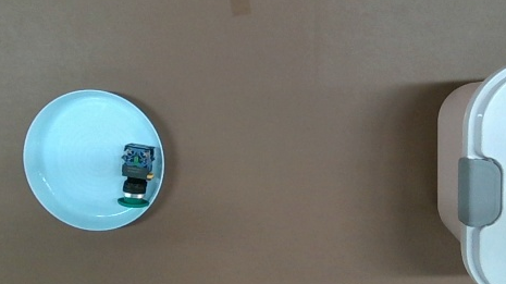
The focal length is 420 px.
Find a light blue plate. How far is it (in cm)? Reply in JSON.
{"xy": [77, 138], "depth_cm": 55.3}
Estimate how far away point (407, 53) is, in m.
0.520
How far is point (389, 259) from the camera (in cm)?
55.4
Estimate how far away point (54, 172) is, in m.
0.559
